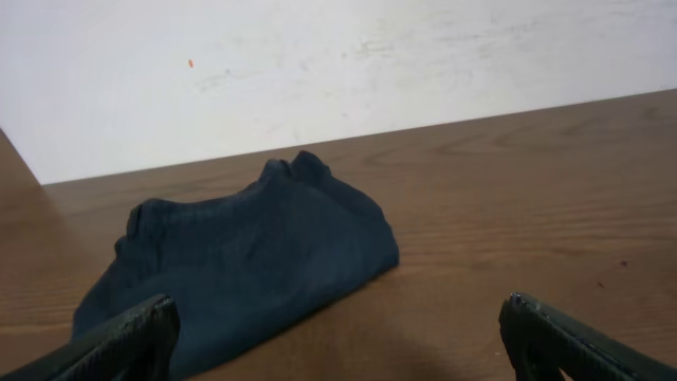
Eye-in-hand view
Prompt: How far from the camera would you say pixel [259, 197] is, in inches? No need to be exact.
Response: 16in

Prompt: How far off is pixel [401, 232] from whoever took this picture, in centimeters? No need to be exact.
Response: 38cm

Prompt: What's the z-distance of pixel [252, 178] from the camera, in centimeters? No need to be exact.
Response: 54cm

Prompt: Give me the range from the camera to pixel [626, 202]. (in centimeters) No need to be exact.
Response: 37cm

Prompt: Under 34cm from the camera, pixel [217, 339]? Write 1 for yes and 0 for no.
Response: 1

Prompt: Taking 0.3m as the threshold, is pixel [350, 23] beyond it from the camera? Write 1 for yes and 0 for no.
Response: 1

